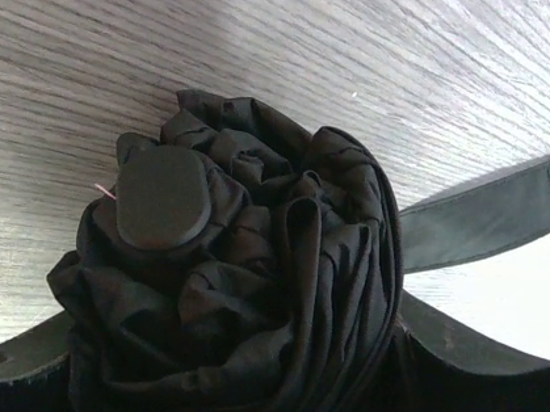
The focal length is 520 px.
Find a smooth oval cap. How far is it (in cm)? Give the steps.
Position in the image: (164, 207)
Edges: (117, 198), (209, 198)
Size in pixels = 209 - 117 = 92 px
True size ≈ 1.6 cm
Depth = focal length · true size / size in pixels = 520 · 1.6 / 92 = 9.0 cm
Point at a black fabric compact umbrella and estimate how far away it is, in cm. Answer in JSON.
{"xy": [240, 356], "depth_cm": 8.4}
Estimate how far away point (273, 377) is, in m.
0.084
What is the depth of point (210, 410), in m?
0.084
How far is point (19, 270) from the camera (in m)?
0.130
